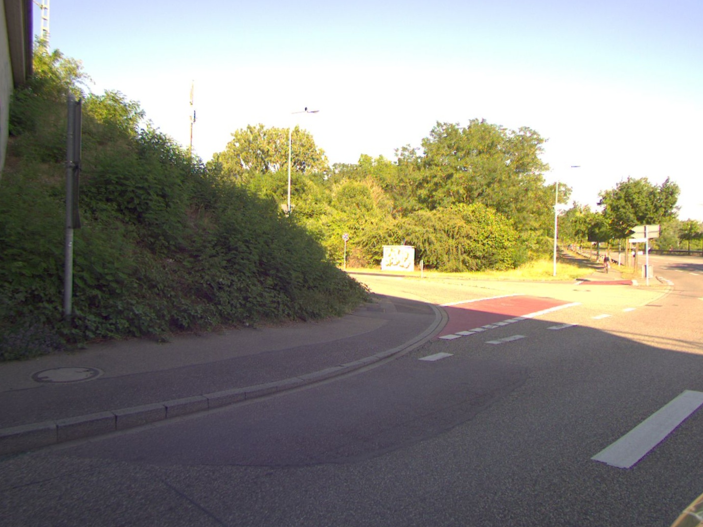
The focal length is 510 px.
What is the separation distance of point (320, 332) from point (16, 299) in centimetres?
488

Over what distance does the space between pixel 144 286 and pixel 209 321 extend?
4.03 ft

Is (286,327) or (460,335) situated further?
(460,335)

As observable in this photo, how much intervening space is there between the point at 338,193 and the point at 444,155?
472 inches

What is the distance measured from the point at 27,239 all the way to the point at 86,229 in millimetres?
892

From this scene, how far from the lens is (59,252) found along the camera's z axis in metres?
7.39

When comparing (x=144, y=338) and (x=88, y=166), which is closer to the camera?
(x=144, y=338)

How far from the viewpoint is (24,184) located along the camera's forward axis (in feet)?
32.4

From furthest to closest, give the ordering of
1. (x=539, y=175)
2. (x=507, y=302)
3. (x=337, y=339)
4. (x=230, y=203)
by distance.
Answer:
(x=539, y=175) → (x=507, y=302) → (x=230, y=203) → (x=337, y=339)

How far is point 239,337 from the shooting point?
7.95 meters

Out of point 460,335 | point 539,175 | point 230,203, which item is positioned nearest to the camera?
point 460,335

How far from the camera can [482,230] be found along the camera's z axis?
4279 centimetres

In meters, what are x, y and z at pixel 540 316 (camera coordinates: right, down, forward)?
(4.75, 1.30, 13.59)

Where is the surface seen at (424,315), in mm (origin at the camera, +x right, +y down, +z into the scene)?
(1791, 1255, 13100)

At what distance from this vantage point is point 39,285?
22.8 feet

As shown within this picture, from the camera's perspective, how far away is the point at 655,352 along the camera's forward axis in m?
8.92

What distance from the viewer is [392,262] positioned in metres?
43.5

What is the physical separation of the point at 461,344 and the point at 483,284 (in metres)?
17.2

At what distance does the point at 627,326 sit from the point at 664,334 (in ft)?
3.32

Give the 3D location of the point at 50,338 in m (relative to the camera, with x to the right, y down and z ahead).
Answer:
(-3.97, 0.95, 6.31)

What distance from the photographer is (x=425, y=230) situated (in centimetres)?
4237

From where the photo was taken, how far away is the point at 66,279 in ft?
23.0

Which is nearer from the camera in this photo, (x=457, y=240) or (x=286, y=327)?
(x=286, y=327)
